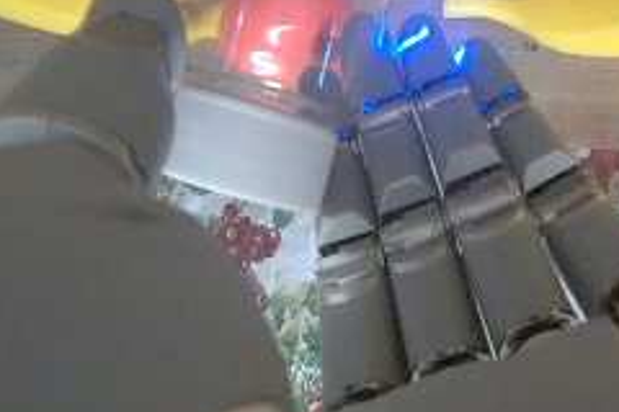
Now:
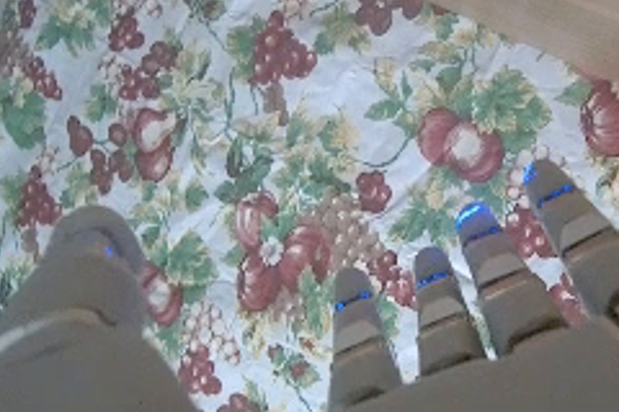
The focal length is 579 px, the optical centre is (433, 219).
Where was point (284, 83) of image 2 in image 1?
[256, 268]
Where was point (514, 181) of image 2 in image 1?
hidden
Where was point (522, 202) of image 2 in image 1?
hidden
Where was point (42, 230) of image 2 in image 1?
out of view
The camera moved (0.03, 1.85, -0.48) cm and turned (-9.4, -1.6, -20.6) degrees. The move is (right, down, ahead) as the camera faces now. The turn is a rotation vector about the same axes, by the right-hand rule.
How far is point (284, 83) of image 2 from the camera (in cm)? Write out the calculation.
Same point in image 1: (256, 268)
Lens distortion: small, but non-square pixels can throw off triangulation
Estimated depth ≈ 66.2 cm
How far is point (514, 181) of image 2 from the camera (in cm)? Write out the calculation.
Same point in image 1: hidden, so can't triangulate
Estimated depth ≈ 57.1 cm
